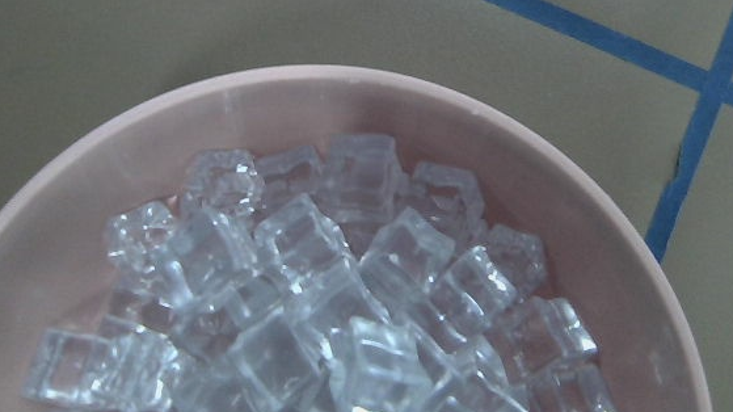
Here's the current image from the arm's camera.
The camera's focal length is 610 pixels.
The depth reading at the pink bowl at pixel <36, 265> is 0.17 m.
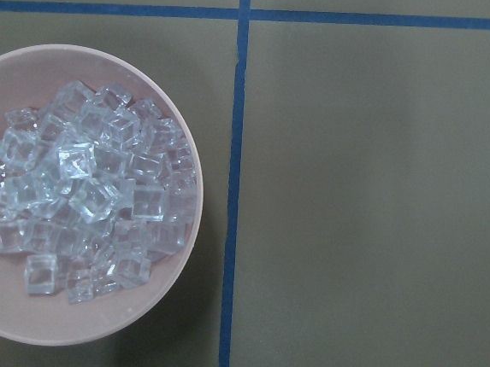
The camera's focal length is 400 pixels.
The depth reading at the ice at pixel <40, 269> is 0.31 m.
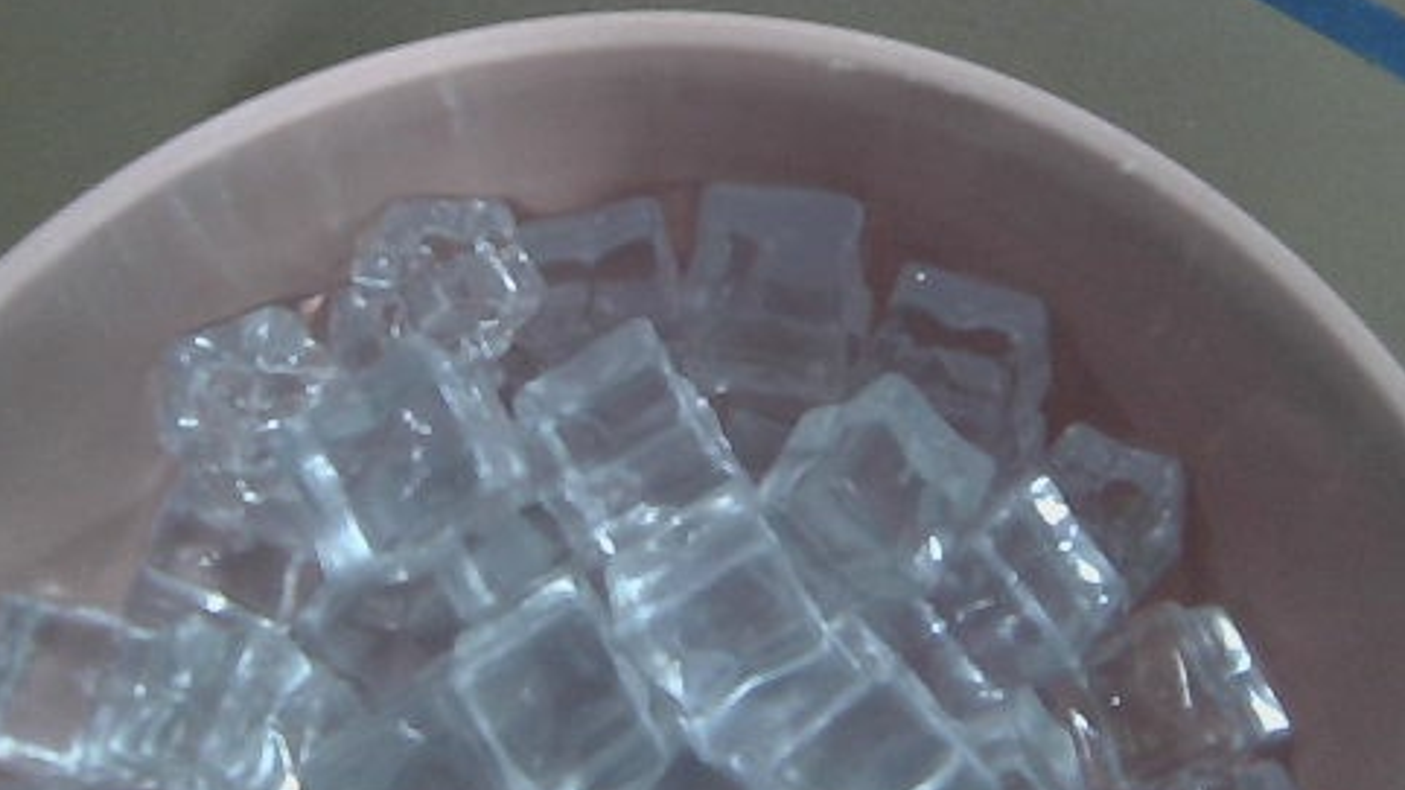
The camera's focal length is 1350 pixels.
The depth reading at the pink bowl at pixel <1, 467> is 0.16 m.
